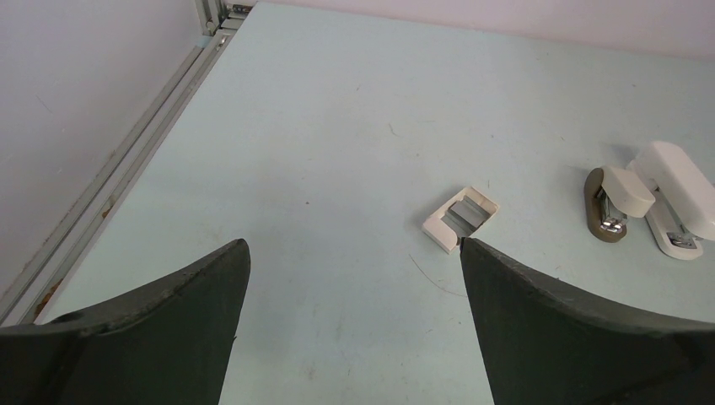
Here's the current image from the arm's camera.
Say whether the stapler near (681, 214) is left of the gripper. No.
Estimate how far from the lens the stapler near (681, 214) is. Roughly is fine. The range from the camera to the stapler near (681, 214) is 28 centimetres.
